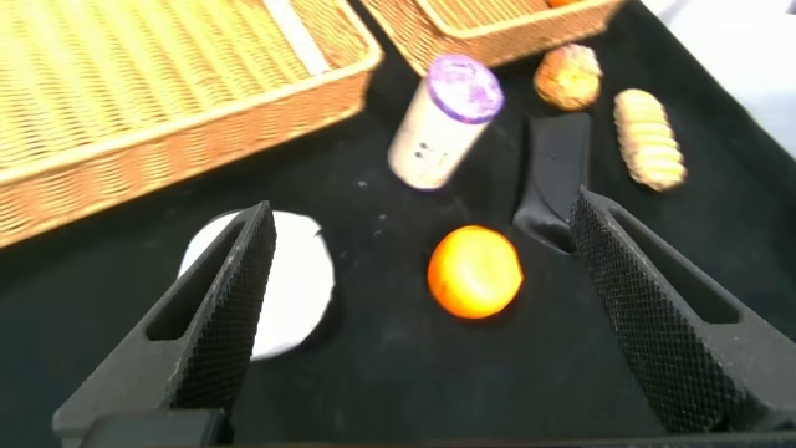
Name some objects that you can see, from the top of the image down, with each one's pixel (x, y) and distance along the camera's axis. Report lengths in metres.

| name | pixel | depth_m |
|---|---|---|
| wicker basket | [494, 32] | 0.449 |
| round brown pastry | [567, 77] | 0.485 |
| white purple-lidded container | [459, 97] | 0.299 |
| wicker basket | [103, 103] | 0.319 |
| black plastic object | [559, 147] | 0.435 |
| spiral bread roll | [649, 149] | 0.478 |
| orange fruit | [474, 271] | 0.311 |
| white round object | [301, 278] | 0.285 |
| black plastic object | [193, 349] | 0.073 |
| black plastic object | [700, 357] | 0.073 |

